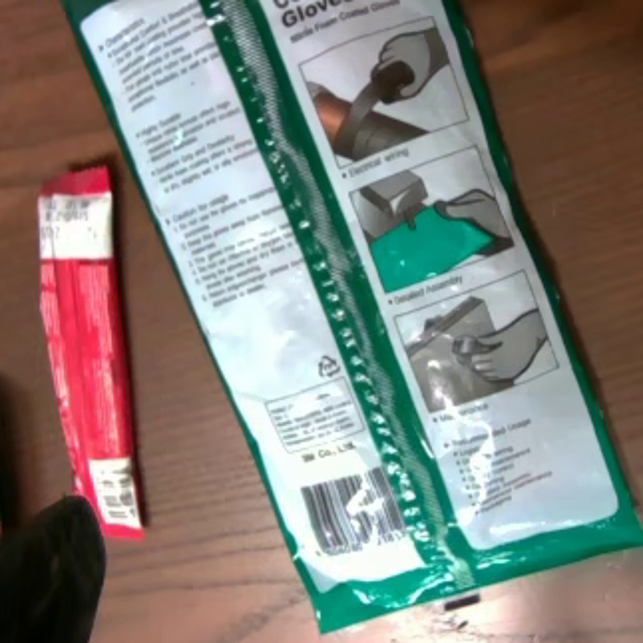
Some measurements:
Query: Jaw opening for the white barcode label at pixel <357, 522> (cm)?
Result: about 3.5 centimetres
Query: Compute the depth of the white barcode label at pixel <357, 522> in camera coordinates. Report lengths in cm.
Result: about 25.4 centimetres
